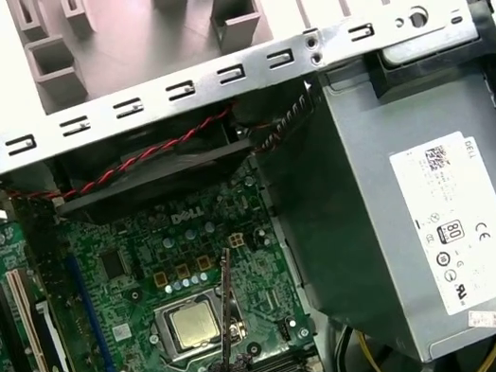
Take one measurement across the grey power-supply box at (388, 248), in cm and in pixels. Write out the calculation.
True size ≈ 12.2 cm
Edge pixels: (384, 99), (392, 345)
Size in pixels = √((392 - 384)² + (345 - 99)²) = 246 px
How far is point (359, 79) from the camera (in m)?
0.171
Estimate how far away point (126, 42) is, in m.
0.319
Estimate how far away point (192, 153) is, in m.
0.164
